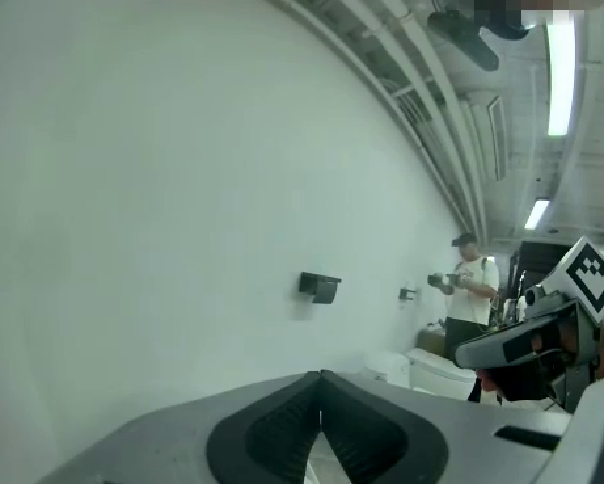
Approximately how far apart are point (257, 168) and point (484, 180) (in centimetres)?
270.7

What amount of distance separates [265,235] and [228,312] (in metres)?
0.338

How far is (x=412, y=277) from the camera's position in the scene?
5.685ft

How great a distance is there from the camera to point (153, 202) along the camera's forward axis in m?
0.556

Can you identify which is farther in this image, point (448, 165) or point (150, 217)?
point (448, 165)

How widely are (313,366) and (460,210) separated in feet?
10.648

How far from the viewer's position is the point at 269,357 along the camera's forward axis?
79.9cm

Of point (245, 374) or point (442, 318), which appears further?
point (442, 318)

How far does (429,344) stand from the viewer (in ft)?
6.029

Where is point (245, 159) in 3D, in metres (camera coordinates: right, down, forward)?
(-0.218, -0.323, 0.750)

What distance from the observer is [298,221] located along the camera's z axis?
906mm

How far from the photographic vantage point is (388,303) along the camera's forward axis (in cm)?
145.9

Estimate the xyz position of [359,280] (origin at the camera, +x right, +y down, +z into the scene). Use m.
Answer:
(0.365, 0.236, 1.200)

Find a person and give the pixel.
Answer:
(471, 286)

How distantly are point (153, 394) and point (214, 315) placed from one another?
0.380 metres

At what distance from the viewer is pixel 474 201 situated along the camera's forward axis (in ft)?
7.501

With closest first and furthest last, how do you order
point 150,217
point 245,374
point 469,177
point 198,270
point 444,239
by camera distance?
point 150,217 → point 198,270 → point 245,374 → point 469,177 → point 444,239

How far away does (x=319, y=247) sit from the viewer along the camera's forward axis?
98.4 centimetres
